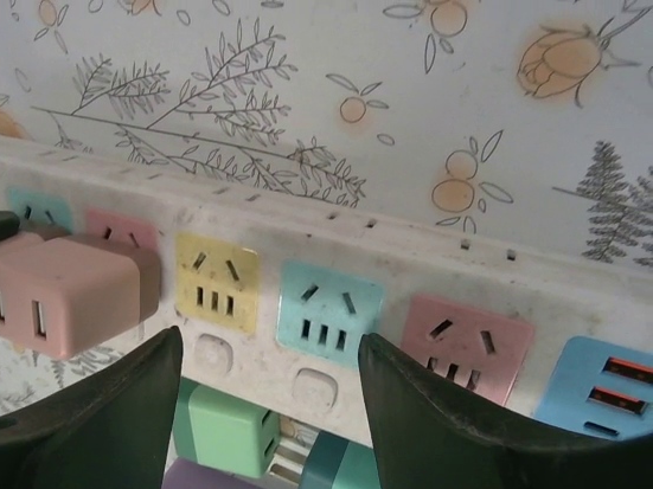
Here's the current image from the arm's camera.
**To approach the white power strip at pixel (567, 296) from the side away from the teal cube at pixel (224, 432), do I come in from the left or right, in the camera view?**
Right

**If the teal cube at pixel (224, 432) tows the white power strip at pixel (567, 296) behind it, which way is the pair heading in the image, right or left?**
Left

